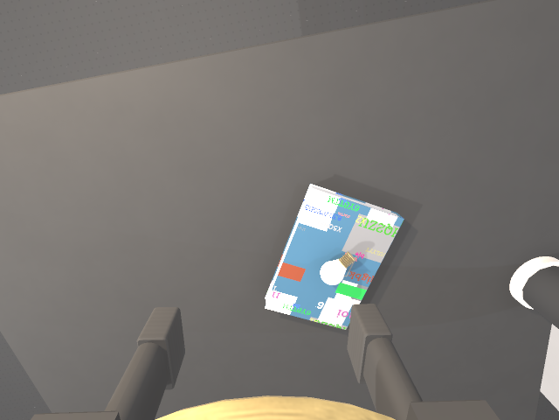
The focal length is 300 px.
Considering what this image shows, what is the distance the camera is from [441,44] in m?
0.369

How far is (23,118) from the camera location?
1.253ft

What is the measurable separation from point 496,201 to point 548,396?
26.08 inches

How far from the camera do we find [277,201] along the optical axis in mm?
432

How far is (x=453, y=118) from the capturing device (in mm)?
400

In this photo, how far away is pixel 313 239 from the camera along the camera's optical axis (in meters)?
0.427

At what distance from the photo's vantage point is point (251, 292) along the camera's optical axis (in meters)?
0.484

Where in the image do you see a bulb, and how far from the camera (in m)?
(335,269), 0.412 m

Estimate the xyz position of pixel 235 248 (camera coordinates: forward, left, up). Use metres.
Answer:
(0.456, 0.067, -0.058)

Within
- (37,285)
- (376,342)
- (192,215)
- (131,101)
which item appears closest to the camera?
(376,342)

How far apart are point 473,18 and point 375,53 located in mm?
122

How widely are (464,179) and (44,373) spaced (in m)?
0.763

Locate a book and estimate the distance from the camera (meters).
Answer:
[326, 241], 0.429 meters

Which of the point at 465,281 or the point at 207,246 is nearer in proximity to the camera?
the point at 207,246

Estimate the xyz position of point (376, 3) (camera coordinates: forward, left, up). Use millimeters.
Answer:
(979, -316, 676)

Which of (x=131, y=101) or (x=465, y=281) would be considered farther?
(x=465, y=281)

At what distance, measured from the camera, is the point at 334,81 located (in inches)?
14.94

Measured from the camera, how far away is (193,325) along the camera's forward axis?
503mm

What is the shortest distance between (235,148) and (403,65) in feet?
0.784
